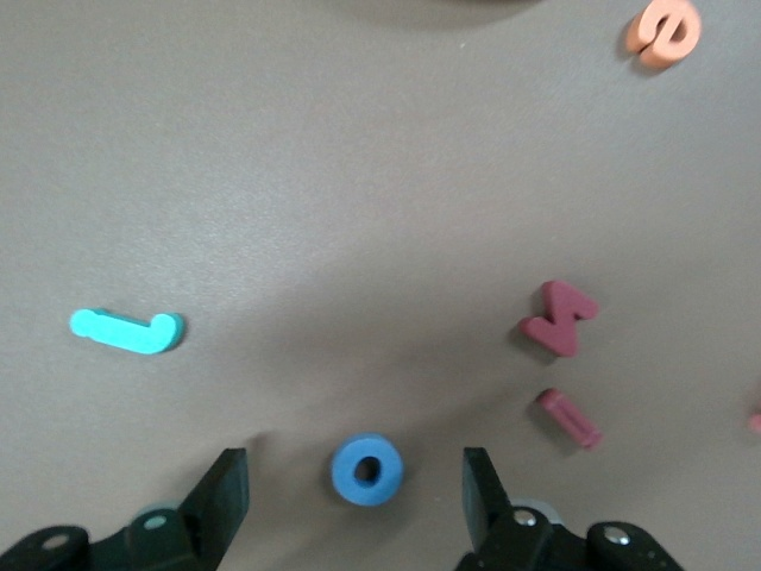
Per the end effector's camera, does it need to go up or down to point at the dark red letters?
I'd say up.

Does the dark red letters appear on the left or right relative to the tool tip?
For the dark red letters, it's right.

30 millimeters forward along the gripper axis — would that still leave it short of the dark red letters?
no

